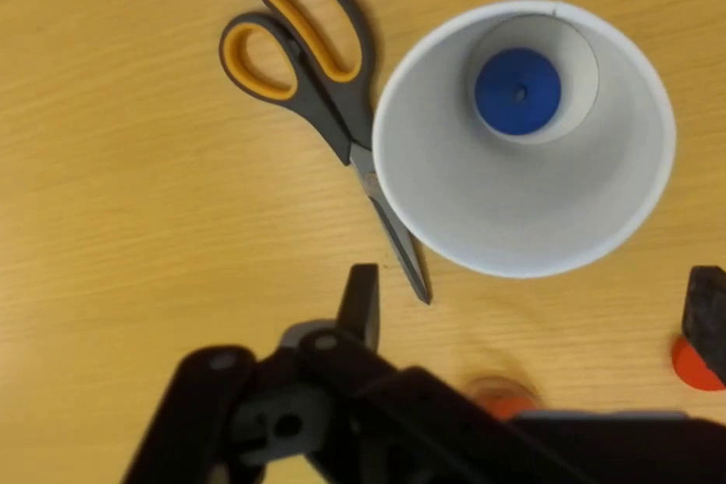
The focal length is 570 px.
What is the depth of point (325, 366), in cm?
10.7
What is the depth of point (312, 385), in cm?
10.9
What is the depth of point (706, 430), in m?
0.094
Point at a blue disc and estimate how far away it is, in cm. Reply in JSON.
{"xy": [504, 95], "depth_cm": 26.8}
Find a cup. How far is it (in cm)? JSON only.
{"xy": [521, 196], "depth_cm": 22.4}
